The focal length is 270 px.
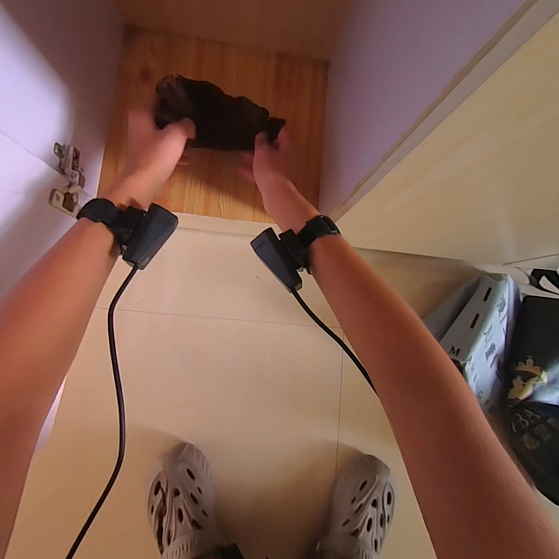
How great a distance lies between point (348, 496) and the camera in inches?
19.73

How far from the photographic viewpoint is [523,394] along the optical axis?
0.522 metres

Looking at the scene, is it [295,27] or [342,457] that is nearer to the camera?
[295,27]

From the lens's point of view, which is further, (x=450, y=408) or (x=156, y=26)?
(x=156, y=26)

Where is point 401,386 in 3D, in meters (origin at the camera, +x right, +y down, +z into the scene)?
(0.095, 0.083, 0.210)

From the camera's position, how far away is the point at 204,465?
0.492 m

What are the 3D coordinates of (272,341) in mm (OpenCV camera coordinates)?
(-16, 151, 662)

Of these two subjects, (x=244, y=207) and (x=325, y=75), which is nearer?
(x=244, y=207)

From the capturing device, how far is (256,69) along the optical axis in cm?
50.6

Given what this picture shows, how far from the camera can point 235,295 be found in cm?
93.5

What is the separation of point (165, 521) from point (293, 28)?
33.48 inches

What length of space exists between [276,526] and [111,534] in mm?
291

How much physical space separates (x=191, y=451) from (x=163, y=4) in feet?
2.482

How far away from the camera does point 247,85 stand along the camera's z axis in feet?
1.636

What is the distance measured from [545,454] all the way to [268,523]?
0.523 m

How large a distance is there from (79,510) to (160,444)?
0.463 feet

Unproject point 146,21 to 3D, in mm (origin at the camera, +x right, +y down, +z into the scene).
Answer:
(-226, -438, 461)

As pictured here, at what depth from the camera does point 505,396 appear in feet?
1.754

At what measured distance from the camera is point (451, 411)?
0.185 meters

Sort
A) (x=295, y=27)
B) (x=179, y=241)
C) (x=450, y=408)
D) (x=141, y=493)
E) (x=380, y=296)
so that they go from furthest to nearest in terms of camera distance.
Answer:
(x=179, y=241) > (x=141, y=493) > (x=295, y=27) > (x=380, y=296) > (x=450, y=408)

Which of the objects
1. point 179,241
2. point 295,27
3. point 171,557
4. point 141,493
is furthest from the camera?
point 179,241

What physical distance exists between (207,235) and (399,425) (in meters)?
0.824

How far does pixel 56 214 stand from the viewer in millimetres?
342
